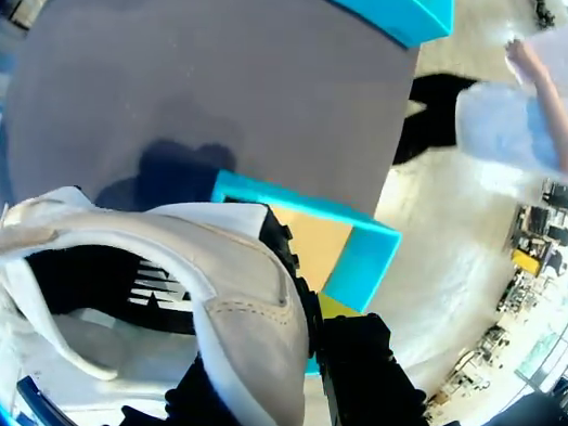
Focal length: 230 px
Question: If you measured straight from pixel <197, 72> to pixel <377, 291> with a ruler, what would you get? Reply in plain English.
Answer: I get 200.0 centimetres.

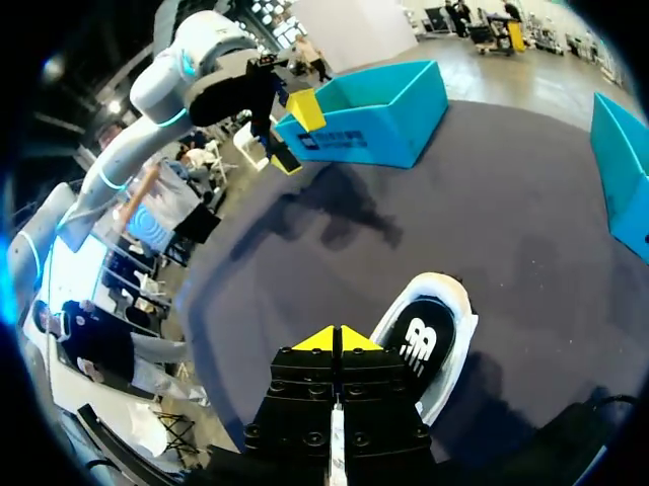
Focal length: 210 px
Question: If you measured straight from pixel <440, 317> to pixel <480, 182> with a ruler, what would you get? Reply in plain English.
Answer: I get 25.7 centimetres.

